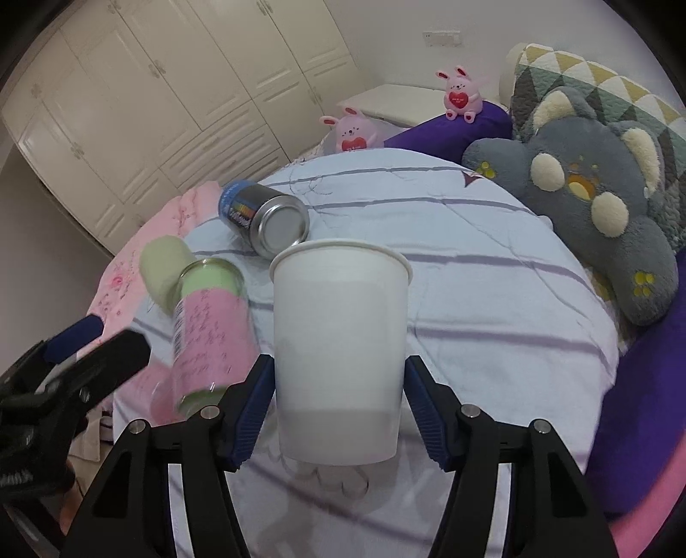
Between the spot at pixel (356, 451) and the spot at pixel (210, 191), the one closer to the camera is the spot at pixel (356, 451).
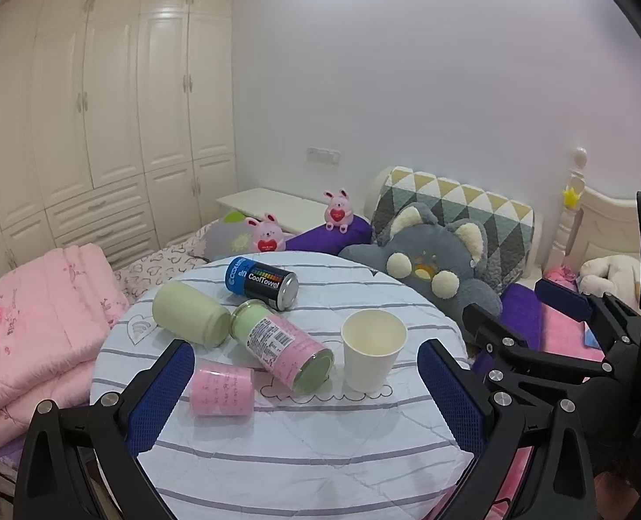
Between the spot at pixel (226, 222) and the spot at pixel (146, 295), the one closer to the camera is the spot at pixel (146, 295).
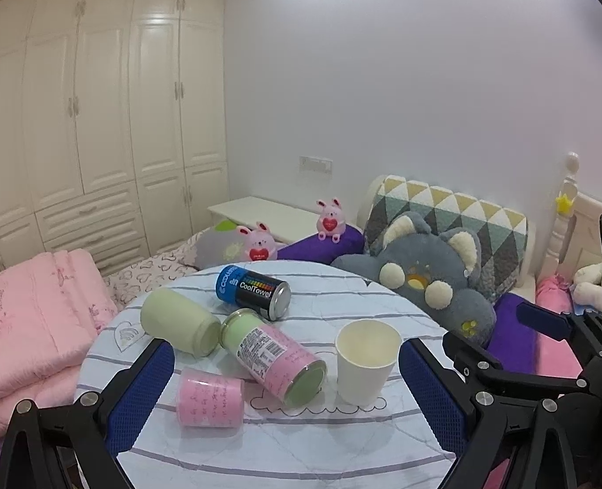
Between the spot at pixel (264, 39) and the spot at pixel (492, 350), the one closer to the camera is the spot at pixel (492, 350).
